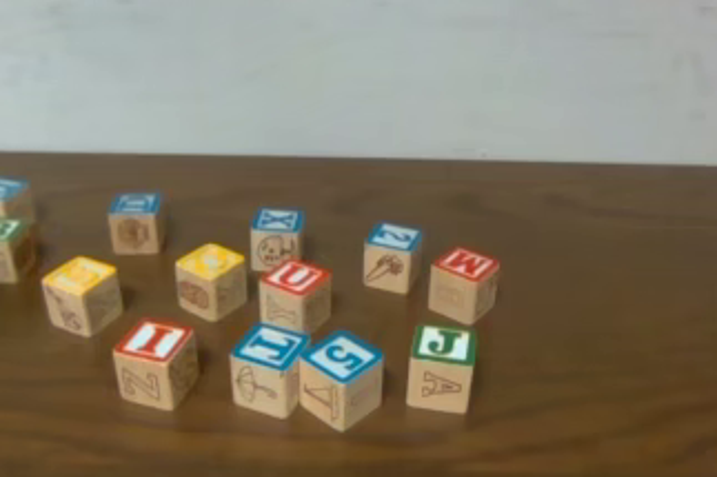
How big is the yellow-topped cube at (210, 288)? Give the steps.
Physical span: about 4.3 cm
Edge pixels: (210, 245), (210, 320)
Span in the image = 320 - 245 = 75 px
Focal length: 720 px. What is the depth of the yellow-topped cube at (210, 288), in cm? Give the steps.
Depth = focal length * physical span / span in the image = 720 * 4.3 / 75 = 41.3 cm
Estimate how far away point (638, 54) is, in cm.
58.0
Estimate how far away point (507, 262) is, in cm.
47.3
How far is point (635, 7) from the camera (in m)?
0.562
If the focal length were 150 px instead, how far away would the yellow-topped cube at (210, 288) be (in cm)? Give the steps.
Depth = focal length * physical span / span in the image = 150 * 4.3 / 75 = 8.6 cm
